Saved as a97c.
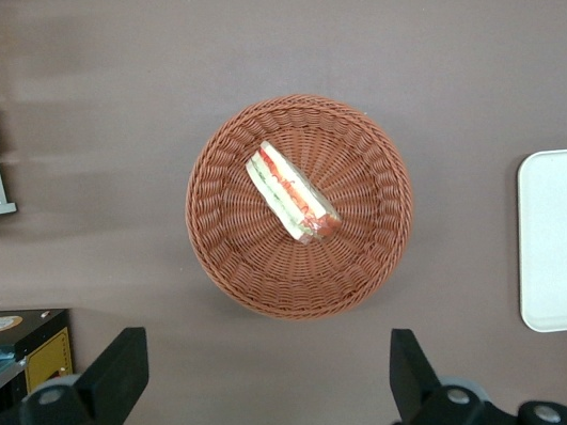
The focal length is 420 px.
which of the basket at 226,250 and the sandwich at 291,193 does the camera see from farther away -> basket
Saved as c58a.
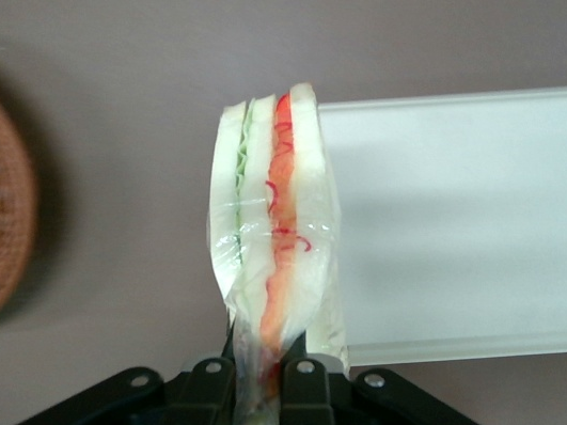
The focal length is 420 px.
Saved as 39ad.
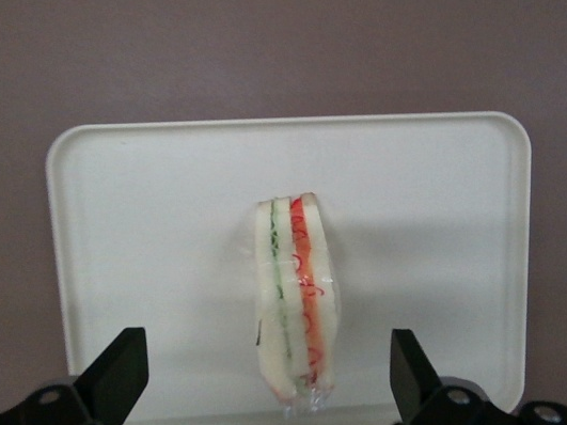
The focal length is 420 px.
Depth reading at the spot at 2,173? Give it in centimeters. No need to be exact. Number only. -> 32
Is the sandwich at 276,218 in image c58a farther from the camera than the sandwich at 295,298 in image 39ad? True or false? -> false
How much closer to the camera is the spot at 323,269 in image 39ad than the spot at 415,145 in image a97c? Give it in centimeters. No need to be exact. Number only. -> 29
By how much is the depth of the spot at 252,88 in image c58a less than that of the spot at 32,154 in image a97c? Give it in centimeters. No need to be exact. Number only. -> 21
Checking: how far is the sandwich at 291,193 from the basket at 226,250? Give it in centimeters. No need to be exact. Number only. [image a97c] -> 15
